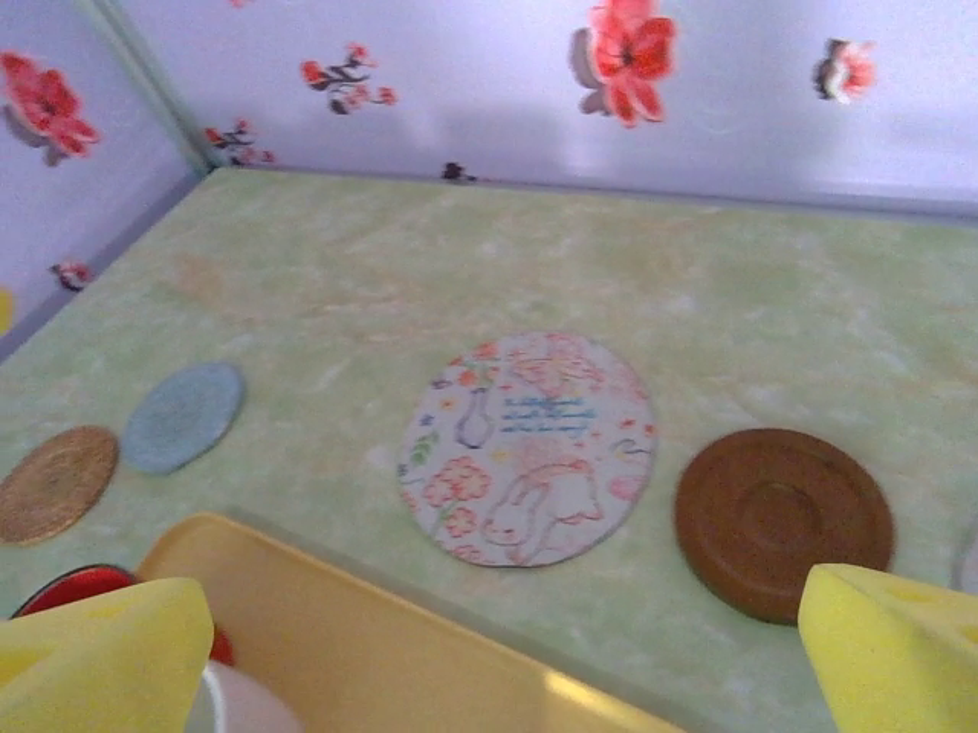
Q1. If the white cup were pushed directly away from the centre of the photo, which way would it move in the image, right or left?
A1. Left

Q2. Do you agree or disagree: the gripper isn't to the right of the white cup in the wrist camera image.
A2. Disagree

